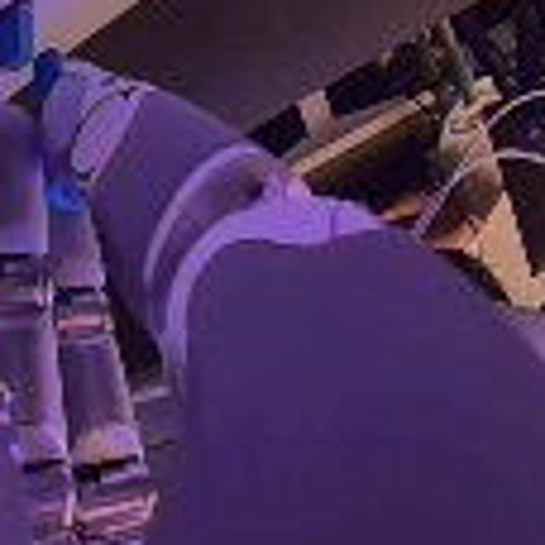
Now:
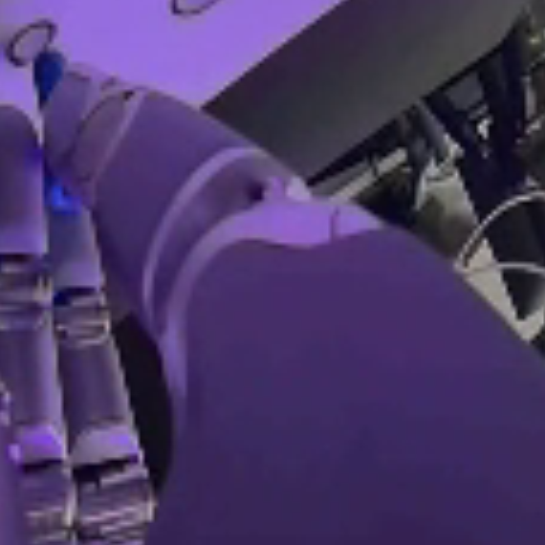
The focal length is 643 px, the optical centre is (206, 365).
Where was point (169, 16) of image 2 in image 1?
out of view
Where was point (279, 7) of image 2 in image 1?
out of view
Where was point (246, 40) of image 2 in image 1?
out of view
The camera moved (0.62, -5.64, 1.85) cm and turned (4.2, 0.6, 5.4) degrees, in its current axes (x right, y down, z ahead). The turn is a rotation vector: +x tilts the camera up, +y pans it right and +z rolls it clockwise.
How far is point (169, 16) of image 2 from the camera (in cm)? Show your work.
In image 1: out of view, so can't triangulate
Depth ≈ 16.6 cm
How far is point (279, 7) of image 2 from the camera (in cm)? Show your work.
In image 1: out of view, so can't triangulate
Depth ≈ 21.5 cm
